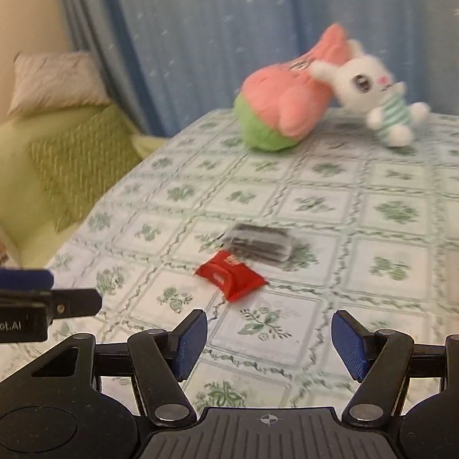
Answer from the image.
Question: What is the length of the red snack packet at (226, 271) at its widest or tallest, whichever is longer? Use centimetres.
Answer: approximately 4.9 centimetres

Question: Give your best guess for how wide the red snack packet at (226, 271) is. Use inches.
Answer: approximately 1.3 inches

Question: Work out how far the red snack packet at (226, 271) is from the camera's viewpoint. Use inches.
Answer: approximately 12.3 inches

